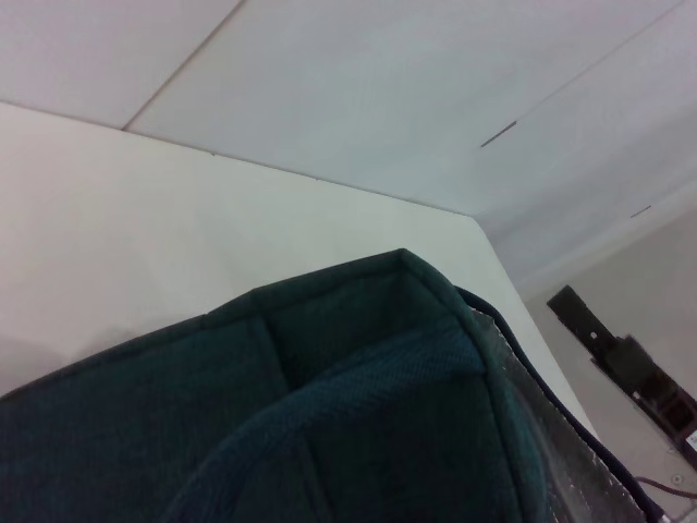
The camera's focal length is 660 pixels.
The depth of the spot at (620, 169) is 95.3 centimetres.
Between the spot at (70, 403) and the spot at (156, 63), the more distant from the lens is the spot at (156, 63).
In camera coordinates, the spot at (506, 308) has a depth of 81.8 centimetres.
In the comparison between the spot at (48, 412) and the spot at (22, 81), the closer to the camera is the spot at (48, 412).
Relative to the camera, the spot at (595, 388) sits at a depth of 154.4 centimetres.
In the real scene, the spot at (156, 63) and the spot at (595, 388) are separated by 140.5 centimetres, point to point.
